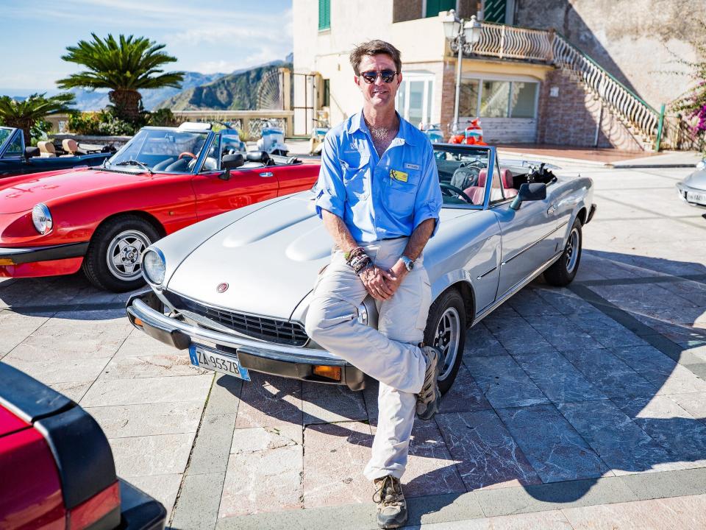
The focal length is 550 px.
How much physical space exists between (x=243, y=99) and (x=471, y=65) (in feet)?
199

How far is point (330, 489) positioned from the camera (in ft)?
8.51

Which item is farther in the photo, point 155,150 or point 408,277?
point 155,150

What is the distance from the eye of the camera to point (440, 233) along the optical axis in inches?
133

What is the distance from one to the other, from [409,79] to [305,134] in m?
7.35

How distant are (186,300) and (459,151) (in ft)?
7.95

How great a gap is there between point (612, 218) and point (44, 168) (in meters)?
8.21

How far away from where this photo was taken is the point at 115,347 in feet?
13.1

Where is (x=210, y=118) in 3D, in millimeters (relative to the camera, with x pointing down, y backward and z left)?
(-5688, -21359, 5517)

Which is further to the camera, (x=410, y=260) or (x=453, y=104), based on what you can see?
(x=453, y=104)

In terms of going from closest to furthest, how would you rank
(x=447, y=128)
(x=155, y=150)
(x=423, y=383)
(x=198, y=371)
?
(x=423, y=383) → (x=198, y=371) → (x=155, y=150) → (x=447, y=128)

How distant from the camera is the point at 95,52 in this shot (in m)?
16.1

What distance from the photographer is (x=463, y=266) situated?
3.33 m

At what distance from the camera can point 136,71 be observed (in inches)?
650

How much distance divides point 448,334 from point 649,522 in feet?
4.57

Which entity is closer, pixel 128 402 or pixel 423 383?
pixel 423 383

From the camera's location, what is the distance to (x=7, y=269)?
4547 mm

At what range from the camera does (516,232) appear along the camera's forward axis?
4.10 m

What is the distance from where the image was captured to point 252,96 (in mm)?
73625

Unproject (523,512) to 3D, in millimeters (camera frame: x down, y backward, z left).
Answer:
(1097, -2441, -758)

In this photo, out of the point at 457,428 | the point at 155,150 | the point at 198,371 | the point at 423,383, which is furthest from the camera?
the point at 155,150

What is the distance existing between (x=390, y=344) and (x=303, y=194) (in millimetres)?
2375

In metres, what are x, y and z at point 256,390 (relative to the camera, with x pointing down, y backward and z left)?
(0.78, -3.44, 0.60)
